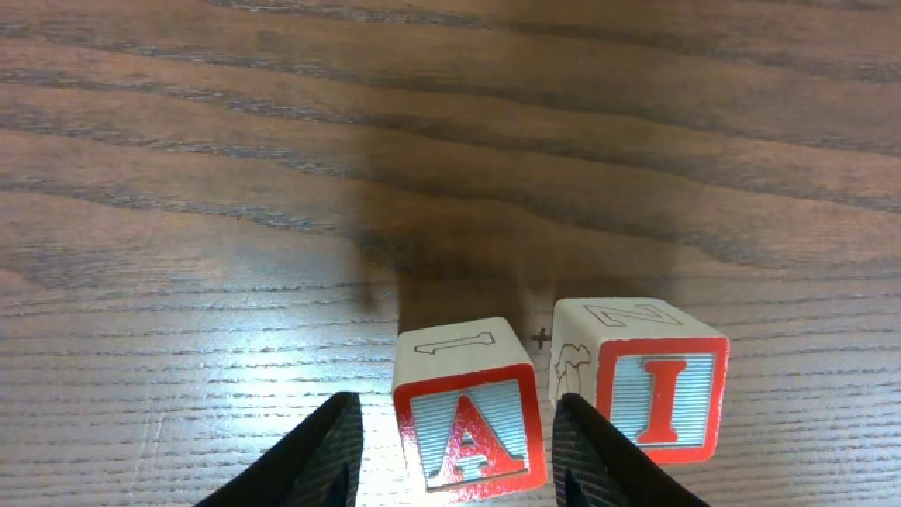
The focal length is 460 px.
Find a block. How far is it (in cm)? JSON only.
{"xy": [639, 357], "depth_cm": 9.4}
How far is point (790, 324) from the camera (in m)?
0.132
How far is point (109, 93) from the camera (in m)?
0.104
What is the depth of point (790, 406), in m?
0.137
